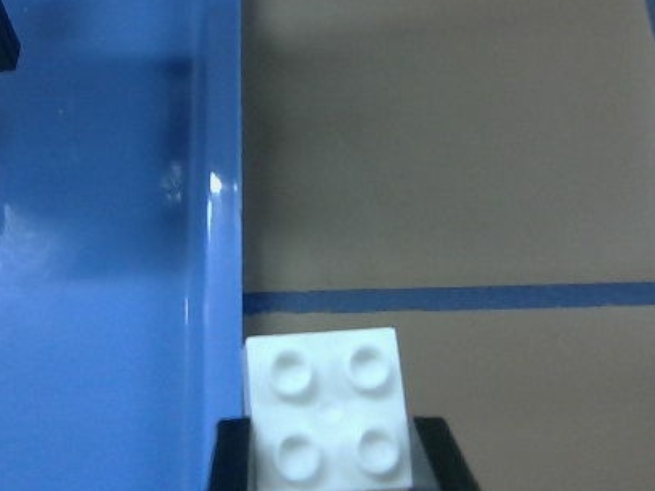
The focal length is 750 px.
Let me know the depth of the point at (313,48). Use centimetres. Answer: 34.7cm
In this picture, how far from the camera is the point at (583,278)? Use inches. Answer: 12.7in
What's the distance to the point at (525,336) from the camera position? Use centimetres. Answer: 31.5cm
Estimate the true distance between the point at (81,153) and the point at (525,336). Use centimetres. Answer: 20.7cm
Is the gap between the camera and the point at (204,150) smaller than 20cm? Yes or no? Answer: No
